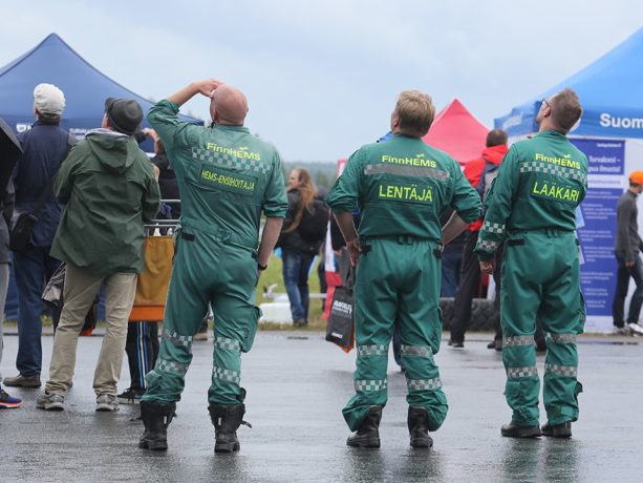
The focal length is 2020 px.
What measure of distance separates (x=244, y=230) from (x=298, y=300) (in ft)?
53.8

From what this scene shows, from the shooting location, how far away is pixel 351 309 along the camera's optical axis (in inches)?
613

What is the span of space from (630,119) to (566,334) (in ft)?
51.6

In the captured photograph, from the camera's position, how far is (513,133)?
28.7 metres

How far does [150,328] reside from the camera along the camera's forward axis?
14.3m

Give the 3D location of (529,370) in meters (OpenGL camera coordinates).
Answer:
(1.22, -0.75, -11.84)

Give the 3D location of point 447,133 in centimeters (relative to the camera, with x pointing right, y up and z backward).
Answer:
(218, 186, -3494)

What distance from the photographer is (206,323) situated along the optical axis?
22.2 metres

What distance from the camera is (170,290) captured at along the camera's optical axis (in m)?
10.9

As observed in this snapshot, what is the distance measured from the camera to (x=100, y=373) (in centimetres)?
1343

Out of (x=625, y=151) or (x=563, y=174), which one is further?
(x=625, y=151)

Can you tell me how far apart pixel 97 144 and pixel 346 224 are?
2.36 meters

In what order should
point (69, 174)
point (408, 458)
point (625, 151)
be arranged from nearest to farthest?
1. point (408, 458)
2. point (69, 174)
3. point (625, 151)

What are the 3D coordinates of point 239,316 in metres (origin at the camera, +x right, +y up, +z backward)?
(-0.44, -0.40, -10.78)

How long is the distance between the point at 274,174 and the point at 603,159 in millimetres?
16741

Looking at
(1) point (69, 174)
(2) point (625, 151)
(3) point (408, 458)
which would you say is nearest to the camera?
(3) point (408, 458)

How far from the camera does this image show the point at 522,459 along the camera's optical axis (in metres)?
10.5

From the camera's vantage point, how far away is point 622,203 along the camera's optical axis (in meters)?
26.3

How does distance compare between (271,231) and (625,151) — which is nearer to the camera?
(271,231)

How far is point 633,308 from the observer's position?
90.1 feet

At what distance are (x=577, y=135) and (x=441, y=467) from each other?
17.3 m

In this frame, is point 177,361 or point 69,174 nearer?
point 177,361

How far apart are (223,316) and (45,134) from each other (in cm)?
447
